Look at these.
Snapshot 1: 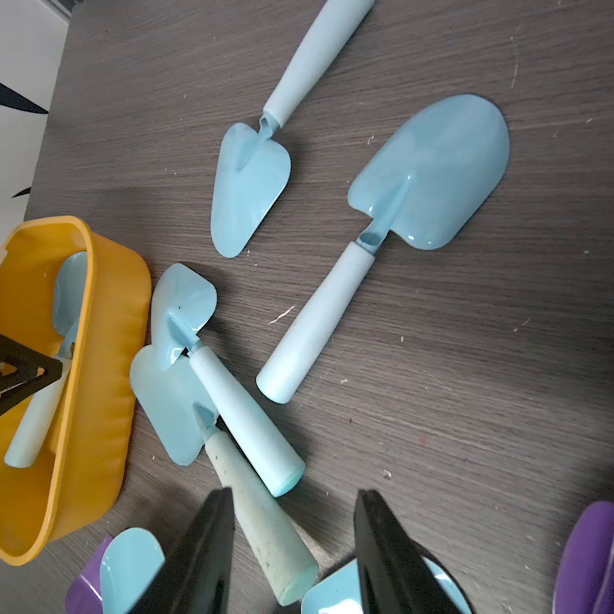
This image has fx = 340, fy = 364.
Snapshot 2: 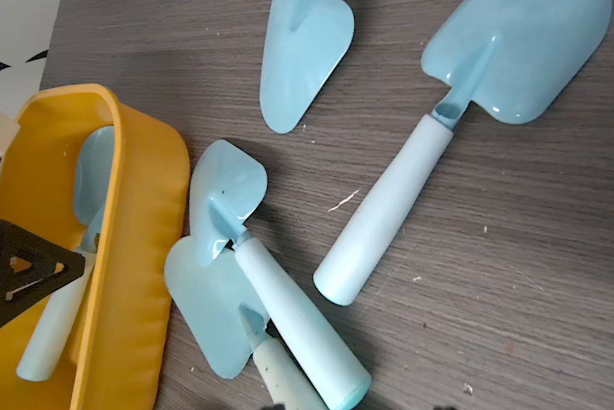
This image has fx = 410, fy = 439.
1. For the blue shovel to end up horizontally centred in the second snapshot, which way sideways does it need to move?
left
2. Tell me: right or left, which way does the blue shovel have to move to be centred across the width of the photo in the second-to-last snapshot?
left
